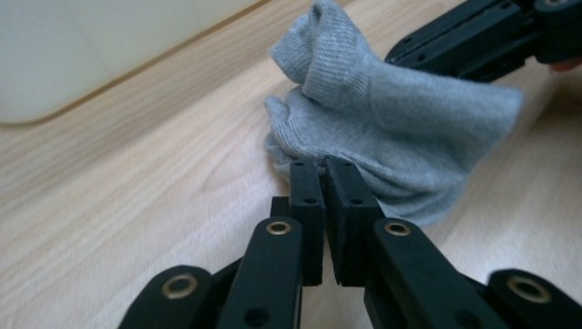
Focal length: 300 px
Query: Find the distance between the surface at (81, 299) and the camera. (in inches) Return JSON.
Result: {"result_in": 4.0}
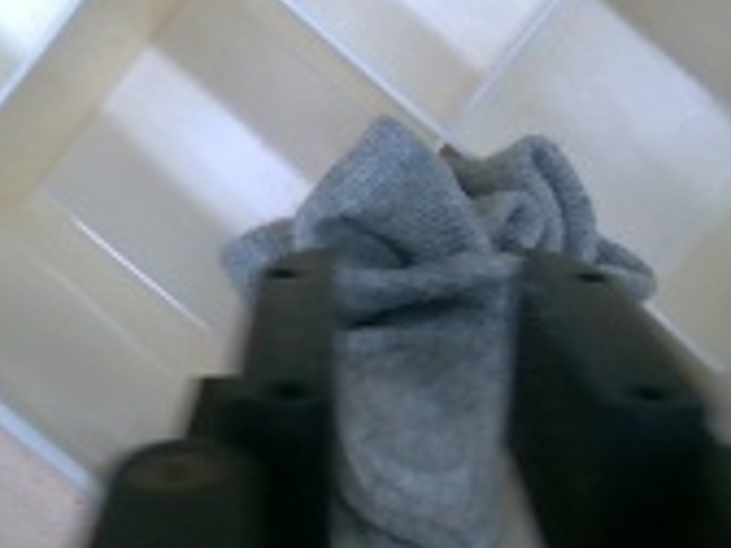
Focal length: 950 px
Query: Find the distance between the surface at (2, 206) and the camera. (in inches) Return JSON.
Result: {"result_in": 7.2}
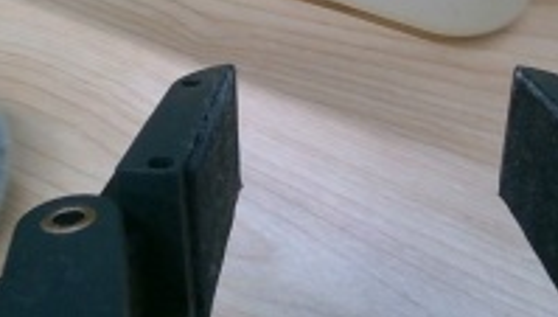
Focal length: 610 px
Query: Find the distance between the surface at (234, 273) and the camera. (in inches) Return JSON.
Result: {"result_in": 5.7}
